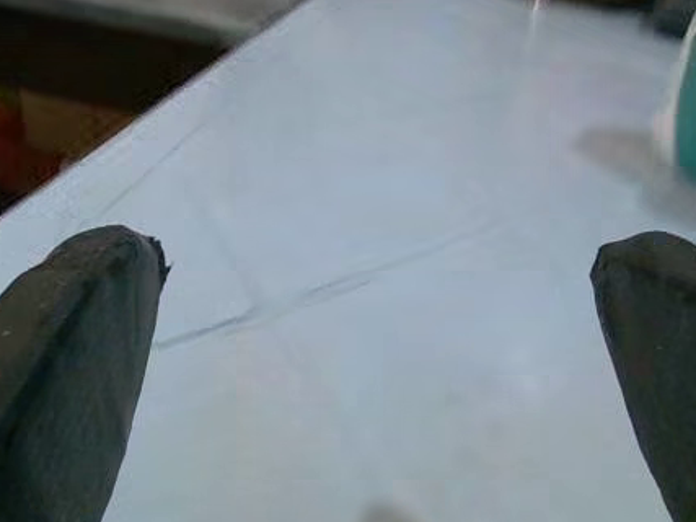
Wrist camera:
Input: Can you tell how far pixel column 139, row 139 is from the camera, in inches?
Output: It's 10.6 in away.
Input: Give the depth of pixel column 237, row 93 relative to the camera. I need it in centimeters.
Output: 33.0 cm, roughly.
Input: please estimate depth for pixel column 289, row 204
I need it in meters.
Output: It's roughly 0.238 m from the lens.
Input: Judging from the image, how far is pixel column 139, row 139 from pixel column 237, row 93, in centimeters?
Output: approx 7.5 cm
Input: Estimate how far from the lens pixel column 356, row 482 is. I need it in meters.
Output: I'd estimate 0.142 m.
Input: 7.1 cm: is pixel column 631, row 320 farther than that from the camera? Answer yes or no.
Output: yes
